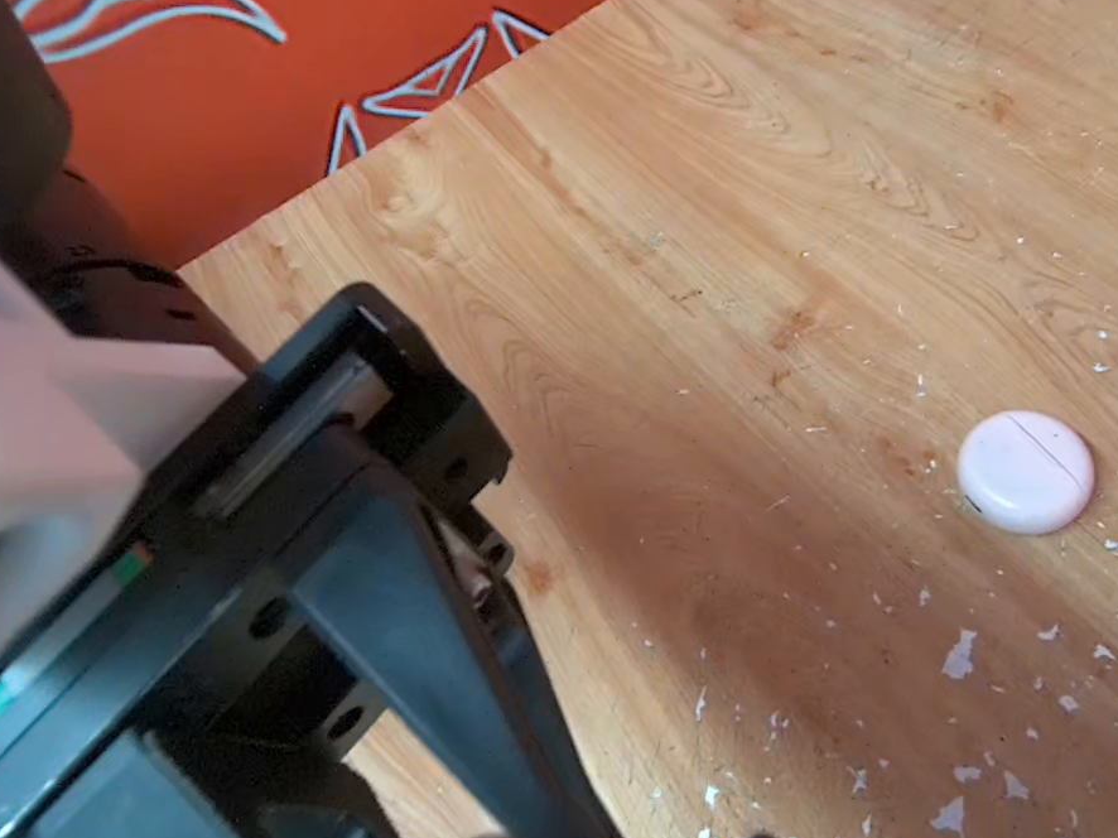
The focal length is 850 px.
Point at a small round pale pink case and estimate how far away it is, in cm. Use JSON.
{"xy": [1022, 473], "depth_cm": 33.8}
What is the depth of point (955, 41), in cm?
52.4
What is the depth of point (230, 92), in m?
0.574
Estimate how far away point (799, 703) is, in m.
0.326
